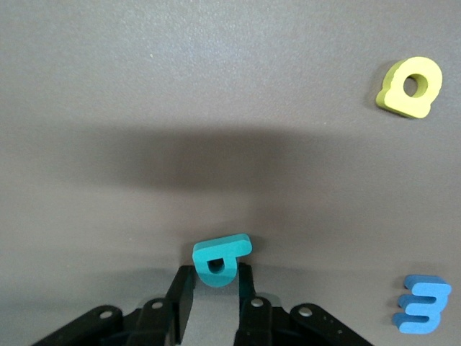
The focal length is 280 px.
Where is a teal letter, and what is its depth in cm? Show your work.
Pixel: (221, 258)
Opposite edges: (219, 238), (228, 283)
Span in pixels = √((228 − 219)² + (283 − 238)²) = 46 px
Physical span ≈ 2.5 cm
Distance = focal length × physical span ÷ span in pixels = 280 × 2.5 ÷ 46 = 15.2 cm
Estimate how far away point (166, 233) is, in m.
0.147
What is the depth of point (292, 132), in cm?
13.5
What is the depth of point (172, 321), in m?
0.110
